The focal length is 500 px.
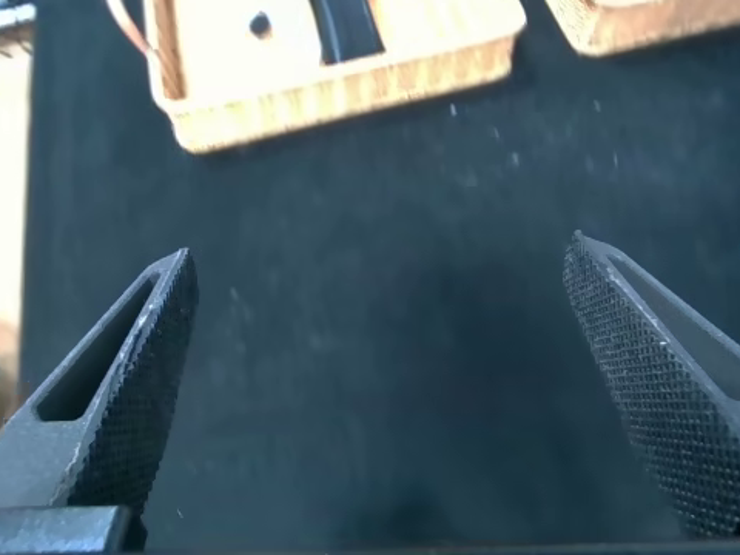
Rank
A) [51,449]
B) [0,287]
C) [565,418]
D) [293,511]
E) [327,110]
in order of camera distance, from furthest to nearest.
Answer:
[0,287], [327,110], [565,418], [293,511], [51,449]

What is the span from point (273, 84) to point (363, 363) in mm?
297

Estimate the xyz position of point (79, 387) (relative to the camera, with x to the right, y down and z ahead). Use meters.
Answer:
(-0.049, 0.019, 0.081)

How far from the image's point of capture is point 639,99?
22.49 inches

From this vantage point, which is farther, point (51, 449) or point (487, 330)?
point (487, 330)

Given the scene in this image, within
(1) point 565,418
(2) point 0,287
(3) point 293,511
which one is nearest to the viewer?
(3) point 293,511

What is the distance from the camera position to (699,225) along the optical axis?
0.501 metres

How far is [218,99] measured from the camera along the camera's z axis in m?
0.500

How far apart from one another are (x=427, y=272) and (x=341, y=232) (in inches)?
3.81

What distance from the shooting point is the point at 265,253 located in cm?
50.1

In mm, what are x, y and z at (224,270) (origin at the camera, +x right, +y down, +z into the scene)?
(-147, -7, 494)

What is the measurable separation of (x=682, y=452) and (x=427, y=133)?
51.2 centimetres

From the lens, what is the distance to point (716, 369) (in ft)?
0.277

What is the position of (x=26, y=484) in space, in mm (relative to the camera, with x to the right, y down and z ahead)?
(-46, 28, 64)

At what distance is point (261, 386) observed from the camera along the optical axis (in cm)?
44.4

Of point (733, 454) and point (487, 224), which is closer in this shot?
point (733, 454)

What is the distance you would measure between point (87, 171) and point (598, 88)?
1.951 ft

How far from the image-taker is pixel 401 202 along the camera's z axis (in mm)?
522

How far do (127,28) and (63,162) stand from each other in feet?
0.566

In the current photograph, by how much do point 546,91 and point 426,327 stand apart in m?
0.322

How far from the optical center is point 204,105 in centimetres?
49.8

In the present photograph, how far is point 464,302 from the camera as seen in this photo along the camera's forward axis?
1.553 feet

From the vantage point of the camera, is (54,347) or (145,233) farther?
(145,233)
